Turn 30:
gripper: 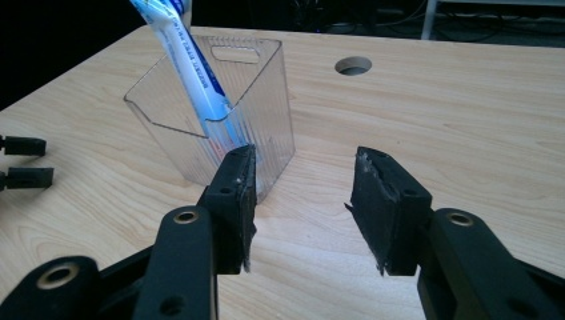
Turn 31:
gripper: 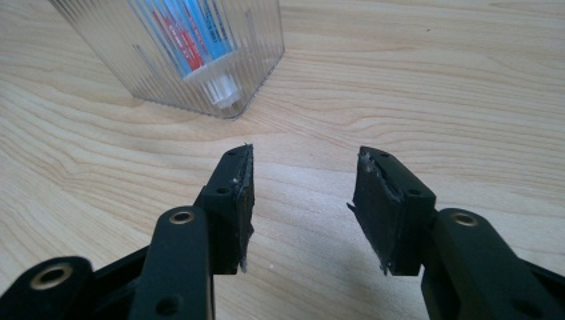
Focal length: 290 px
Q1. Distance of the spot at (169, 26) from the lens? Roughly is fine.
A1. 14 cm

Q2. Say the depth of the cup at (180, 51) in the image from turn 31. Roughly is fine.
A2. 15 cm

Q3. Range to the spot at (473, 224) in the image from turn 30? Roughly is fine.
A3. 7 cm

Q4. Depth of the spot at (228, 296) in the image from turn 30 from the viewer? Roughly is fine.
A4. 22 cm

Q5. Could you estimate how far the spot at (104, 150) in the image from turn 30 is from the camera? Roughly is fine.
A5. 37 cm

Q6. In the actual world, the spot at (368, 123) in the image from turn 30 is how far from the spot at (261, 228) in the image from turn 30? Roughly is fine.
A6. 16 cm

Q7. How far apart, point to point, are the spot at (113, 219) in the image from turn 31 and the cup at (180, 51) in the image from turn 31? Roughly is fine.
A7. 10 cm

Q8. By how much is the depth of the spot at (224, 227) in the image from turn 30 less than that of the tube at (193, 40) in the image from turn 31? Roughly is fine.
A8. 7 cm

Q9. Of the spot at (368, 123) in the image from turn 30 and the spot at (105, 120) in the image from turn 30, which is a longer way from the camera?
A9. The spot at (105, 120) in the image from turn 30

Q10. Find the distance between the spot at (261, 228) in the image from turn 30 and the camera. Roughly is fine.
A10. 25 cm

